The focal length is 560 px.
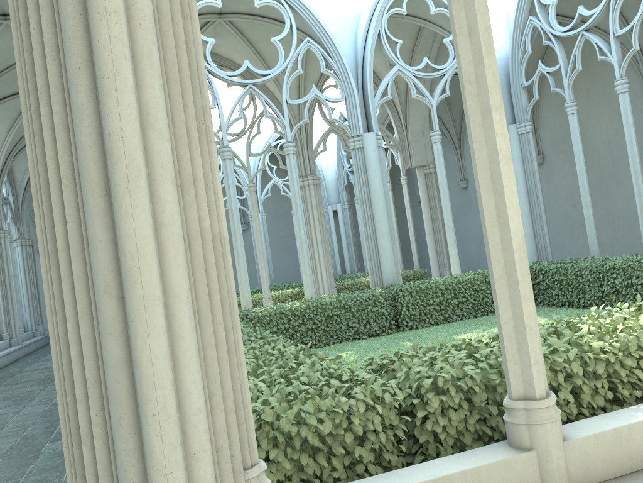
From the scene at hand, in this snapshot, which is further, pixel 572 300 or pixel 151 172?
pixel 572 300

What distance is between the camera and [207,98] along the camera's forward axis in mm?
2299

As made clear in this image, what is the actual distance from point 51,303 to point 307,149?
14295 mm

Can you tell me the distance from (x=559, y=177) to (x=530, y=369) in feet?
54.7

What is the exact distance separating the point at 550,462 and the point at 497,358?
70 centimetres

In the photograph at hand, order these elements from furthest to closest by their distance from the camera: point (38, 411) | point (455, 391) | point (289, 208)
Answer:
point (289, 208) → point (38, 411) → point (455, 391)

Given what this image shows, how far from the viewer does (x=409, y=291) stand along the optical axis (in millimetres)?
10570

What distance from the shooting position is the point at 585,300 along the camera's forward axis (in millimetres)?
9971

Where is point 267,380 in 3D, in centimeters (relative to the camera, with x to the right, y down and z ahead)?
(-33, 85, 340)

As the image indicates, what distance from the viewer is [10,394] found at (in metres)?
10.2

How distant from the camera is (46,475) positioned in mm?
5106

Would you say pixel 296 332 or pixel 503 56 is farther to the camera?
pixel 503 56

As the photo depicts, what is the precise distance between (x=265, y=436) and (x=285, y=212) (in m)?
26.4

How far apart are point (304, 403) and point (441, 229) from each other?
47.4 feet

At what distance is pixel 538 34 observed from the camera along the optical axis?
55.3 feet

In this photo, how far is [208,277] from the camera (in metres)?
2.17

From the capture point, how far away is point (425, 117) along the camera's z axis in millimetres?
16944

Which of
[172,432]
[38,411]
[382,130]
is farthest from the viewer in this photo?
[382,130]

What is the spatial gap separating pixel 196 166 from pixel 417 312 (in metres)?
8.80

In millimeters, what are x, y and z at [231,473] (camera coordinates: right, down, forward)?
(-341, 876, 2109)

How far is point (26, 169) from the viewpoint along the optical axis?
20800 mm

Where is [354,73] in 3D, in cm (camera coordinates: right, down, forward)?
(70, -357, 1189)

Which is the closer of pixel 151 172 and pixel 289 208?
pixel 151 172
